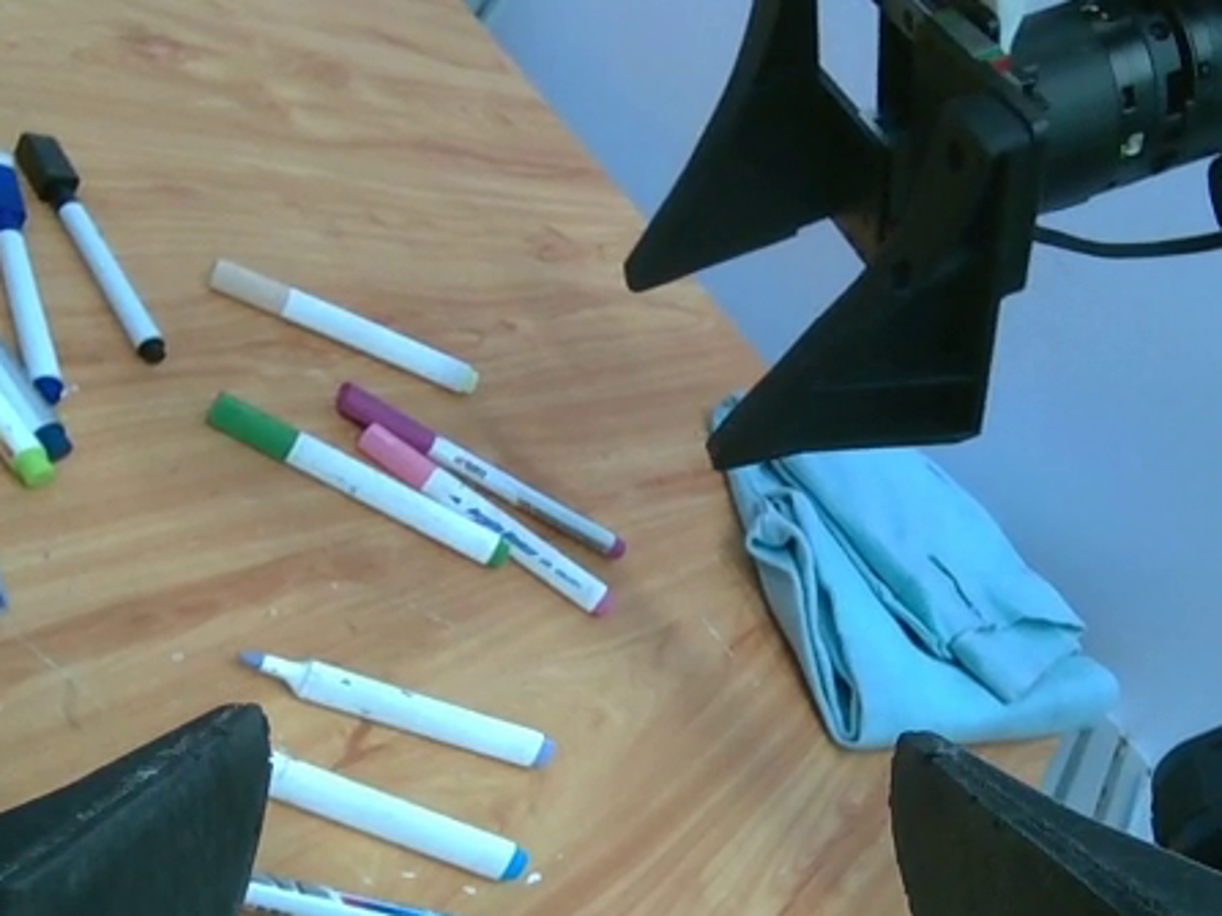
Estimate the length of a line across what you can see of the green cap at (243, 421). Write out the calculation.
Physical size ≈ 2.9 cm
Edges: (211, 406), (290, 445)
Apparent size = √((290 − 211)² + (445 − 406)²) = 88 px
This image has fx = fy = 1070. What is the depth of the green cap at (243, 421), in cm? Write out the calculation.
Distance from the camera = focal length × physical size ÷ apparent size = 1070 × 2.9 ÷ 88 = 35.3 cm
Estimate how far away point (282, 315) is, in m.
0.438
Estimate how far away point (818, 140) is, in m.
0.362
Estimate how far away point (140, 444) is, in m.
0.351
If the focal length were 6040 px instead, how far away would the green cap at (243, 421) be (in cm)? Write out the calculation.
Distance from the camera = focal length × physical size ÷ apparent size = 6040 × 2.9 ÷ 88 = 199.0 cm
